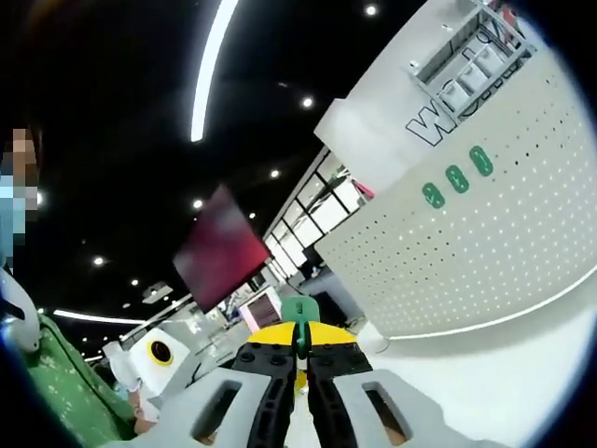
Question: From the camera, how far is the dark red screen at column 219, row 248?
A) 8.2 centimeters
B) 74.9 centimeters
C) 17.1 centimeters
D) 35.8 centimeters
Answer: B

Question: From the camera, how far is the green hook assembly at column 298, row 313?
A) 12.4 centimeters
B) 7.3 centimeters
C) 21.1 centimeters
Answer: A

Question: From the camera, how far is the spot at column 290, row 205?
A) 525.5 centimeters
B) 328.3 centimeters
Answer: A

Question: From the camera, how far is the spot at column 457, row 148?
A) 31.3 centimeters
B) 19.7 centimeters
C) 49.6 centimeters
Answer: B

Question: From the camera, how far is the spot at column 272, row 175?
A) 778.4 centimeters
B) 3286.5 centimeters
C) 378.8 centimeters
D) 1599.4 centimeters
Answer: C

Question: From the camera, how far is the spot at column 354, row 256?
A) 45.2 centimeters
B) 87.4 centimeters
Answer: A

